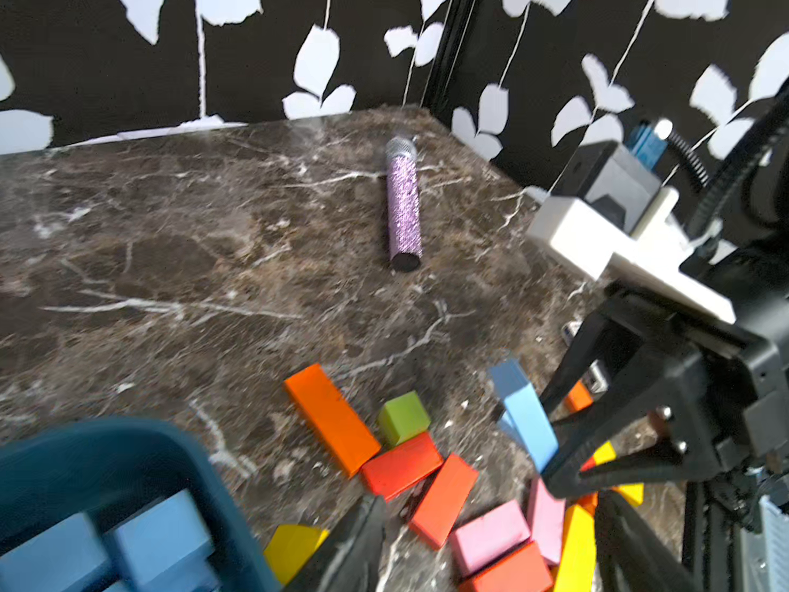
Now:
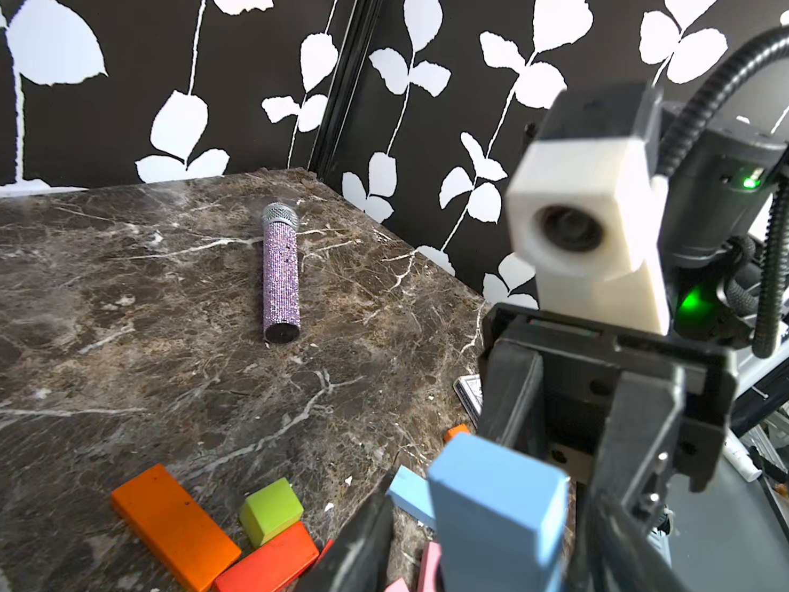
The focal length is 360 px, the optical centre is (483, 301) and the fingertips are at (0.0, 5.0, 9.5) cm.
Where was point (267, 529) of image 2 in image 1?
[401, 433]
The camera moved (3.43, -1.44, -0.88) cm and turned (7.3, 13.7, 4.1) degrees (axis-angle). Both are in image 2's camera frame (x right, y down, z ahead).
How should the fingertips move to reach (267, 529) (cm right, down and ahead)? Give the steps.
In image 1: (401, 433)
Lens distortion: small
Without the rotation = (401, 433) rotated by (-7.3, -13.7, -4.1) degrees = (308, 513)
Disparity in x = 308 - 267 = 41 px
Pixels from centre = 308 - 483 = -175 px
Depth = (focal length * move right - pixels from centre * move ahead) / disparity = (360 * 3.43 - (-175) * (-0.88)) / 41 = (1234.8 - 154) / 41 = 1080.8 / 41 = 26.4 cm
Right of the camera ~ -15.9 cm
Down from the camera ~ 15.7 cm
From the fingertips = (right, down, depth) - fingertips = (-15.9, 15.7, 26.4) - (0.0, 5.0, 9.5) = (-15.9, 10.7, 16.9) cm
If I closed now, would that point be between the fingertips? no
